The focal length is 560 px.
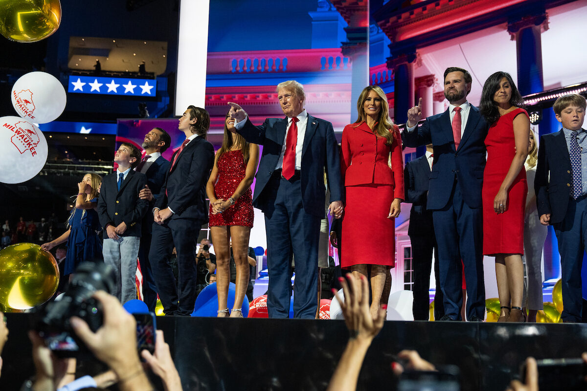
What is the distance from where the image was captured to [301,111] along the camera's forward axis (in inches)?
137

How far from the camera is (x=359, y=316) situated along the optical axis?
4.09ft

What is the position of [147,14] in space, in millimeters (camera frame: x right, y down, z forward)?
(-2606, -3246, 10070)

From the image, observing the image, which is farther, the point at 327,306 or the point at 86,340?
the point at 327,306

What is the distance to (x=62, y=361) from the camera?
3.99 feet

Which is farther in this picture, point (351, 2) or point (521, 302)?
point (351, 2)

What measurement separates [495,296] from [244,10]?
4.74 metres

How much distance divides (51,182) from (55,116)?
278 inches

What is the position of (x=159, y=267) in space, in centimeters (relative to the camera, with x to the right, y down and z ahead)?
(-87, 47, 365)

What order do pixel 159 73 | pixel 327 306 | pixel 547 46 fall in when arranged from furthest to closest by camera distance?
pixel 159 73 → pixel 547 46 → pixel 327 306

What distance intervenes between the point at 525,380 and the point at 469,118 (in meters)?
2.46

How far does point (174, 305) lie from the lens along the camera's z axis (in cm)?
367

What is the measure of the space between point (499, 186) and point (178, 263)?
1985 millimetres

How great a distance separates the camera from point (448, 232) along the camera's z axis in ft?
10.5

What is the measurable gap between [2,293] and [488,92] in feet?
10.6

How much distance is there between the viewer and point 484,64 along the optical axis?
630 centimetres

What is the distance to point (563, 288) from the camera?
314cm

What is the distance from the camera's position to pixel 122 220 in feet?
12.9

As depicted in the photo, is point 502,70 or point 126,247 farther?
point 502,70

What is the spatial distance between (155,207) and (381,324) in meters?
2.73

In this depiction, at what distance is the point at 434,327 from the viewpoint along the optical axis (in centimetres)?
250

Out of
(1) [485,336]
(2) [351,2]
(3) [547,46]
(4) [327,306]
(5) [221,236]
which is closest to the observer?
(1) [485,336]

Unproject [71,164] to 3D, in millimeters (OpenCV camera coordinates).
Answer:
(-4053, -557, 10250)
